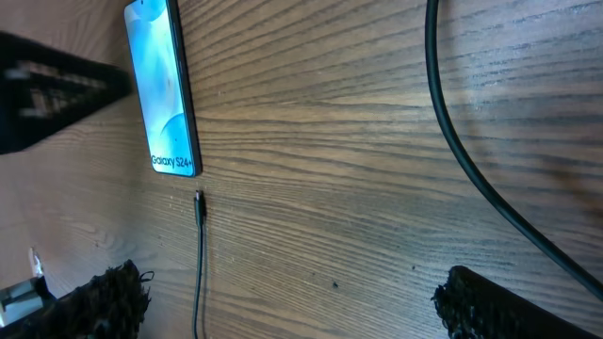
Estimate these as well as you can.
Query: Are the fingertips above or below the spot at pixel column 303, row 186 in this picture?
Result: Below.
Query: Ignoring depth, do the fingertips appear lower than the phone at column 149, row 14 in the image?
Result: Yes.
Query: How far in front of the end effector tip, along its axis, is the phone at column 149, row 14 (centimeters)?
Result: 21.3 cm.
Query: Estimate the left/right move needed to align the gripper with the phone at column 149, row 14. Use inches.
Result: Left 5.0 in.
